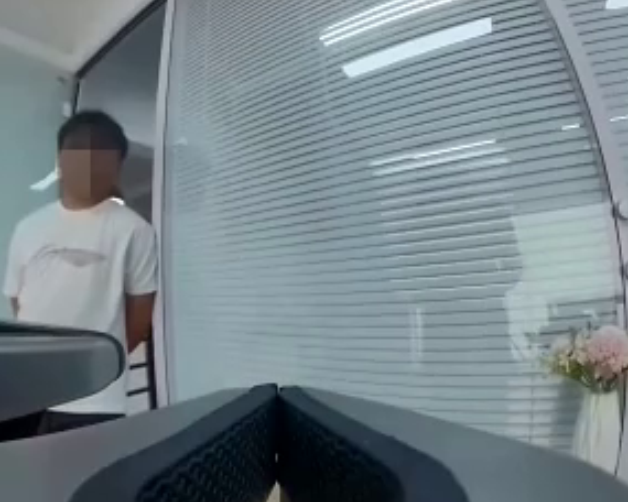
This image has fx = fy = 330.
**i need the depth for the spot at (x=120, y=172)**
89.8 centimeters

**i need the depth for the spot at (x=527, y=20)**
48.9 centimeters

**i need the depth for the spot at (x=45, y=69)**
124.6 centimeters

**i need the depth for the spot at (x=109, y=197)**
86.8 centimeters

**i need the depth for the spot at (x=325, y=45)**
70.7 centimeters

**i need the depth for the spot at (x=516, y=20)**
49.9 centimeters

